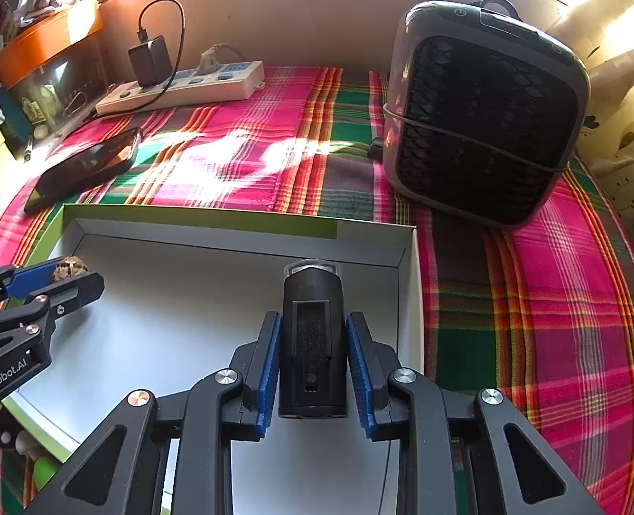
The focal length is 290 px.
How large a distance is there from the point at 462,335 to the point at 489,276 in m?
0.04

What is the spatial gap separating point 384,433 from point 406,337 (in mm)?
60

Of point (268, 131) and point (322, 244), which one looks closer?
point (322, 244)

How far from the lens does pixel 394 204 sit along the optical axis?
0.19 m

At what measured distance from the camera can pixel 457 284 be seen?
0.16 m

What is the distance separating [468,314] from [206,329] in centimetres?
14.2

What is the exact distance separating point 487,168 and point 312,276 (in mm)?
114

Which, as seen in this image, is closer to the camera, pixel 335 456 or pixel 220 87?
pixel 335 456

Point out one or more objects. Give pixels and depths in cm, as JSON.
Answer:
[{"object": "plaid cloth", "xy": [551, 309], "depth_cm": 14.2}, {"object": "walnut", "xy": [70, 267], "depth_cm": 12.8}, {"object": "box", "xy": [228, 257], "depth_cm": 16.6}]

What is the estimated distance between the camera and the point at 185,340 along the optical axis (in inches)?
5.46

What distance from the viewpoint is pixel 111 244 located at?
0.572 ft

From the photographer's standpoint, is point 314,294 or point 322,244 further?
point 322,244

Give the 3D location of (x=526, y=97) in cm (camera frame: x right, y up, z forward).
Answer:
(10.3, 7.7, 9.9)

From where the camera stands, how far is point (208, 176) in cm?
21.1

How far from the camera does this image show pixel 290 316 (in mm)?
115

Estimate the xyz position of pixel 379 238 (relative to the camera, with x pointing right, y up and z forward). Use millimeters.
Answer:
(30, 9, 140)

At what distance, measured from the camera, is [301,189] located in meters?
0.20

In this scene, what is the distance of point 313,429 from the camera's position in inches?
4.52
